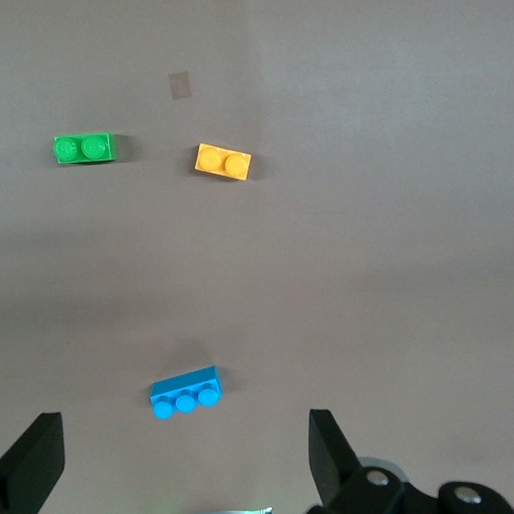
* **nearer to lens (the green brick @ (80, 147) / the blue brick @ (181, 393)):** the green brick
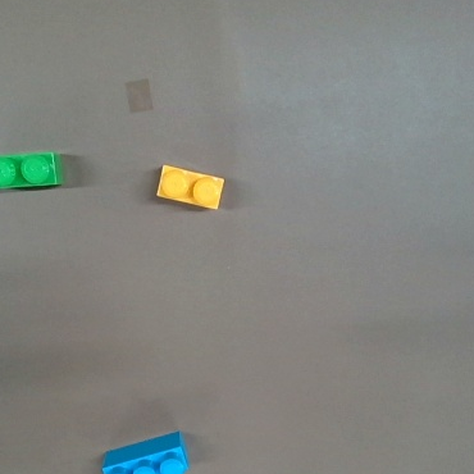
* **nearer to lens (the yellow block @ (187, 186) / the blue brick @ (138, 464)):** the yellow block
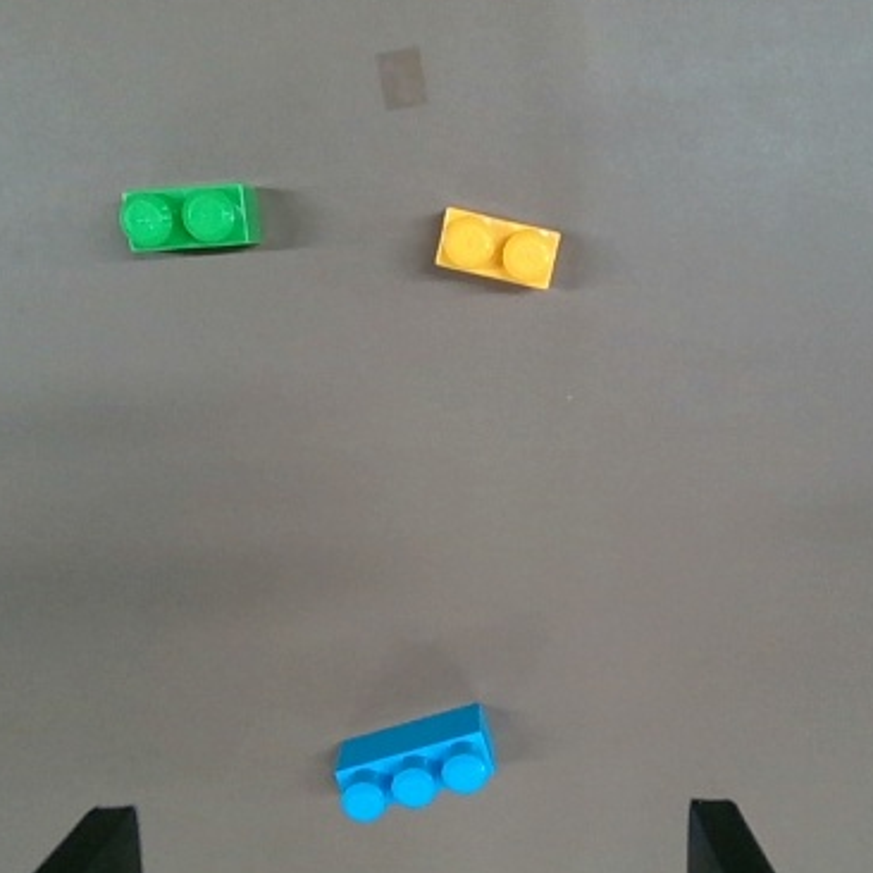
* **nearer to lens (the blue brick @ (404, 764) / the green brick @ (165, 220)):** the green brick
